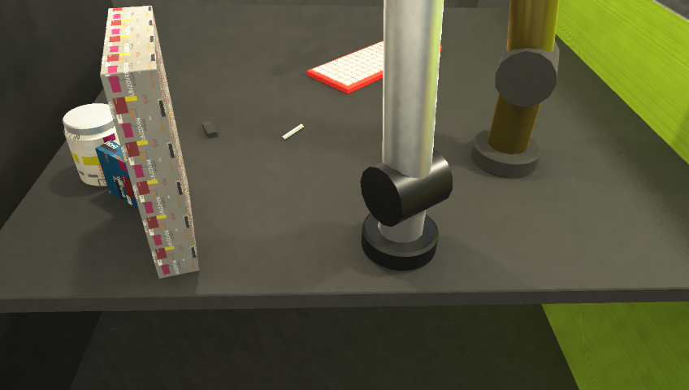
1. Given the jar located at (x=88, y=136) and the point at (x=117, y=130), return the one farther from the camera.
The jar located at (x=88, y=136)
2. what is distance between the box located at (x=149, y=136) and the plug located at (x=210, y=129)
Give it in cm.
41.1 centimetres
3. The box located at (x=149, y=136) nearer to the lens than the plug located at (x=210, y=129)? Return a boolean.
True
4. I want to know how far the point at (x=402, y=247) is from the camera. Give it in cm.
68.1 centimetres
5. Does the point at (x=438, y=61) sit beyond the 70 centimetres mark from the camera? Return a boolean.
False
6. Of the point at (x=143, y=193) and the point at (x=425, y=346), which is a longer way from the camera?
The point at (x=425, y=346)
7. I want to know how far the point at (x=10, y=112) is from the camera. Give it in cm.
103.3 centimetres
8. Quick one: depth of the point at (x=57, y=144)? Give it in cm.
122.0 centimetres
